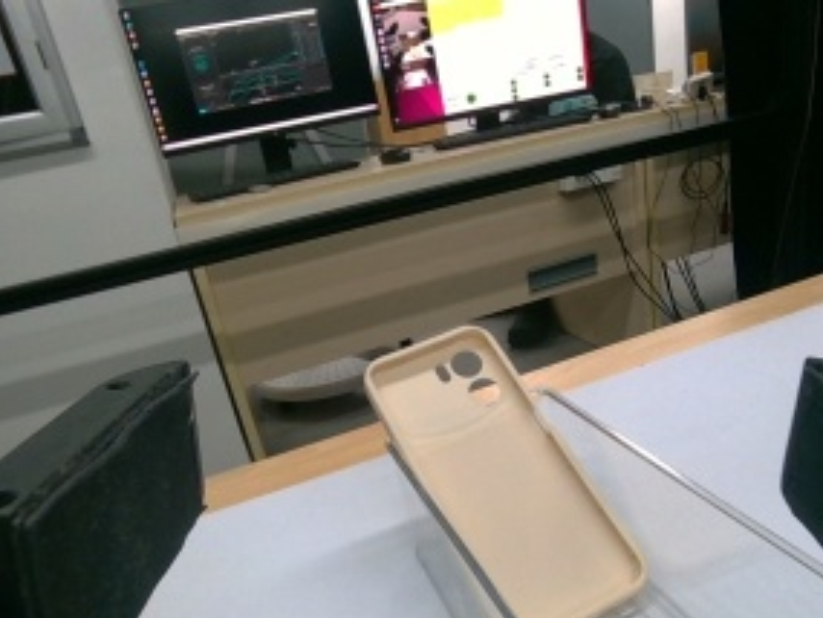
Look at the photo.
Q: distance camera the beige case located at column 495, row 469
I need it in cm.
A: Somewhere near 32.8 cm.
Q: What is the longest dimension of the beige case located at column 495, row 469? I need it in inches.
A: Probably 6.7 in.
